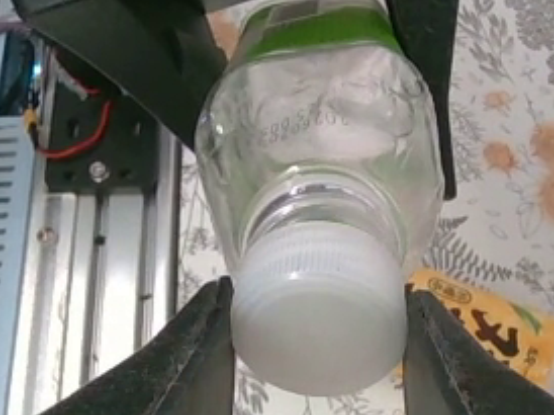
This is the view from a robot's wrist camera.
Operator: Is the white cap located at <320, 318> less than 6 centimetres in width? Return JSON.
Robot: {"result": true}
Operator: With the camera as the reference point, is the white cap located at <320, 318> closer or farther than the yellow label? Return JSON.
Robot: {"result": "closer"}
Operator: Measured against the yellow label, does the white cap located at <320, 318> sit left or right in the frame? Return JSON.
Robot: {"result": "left"}
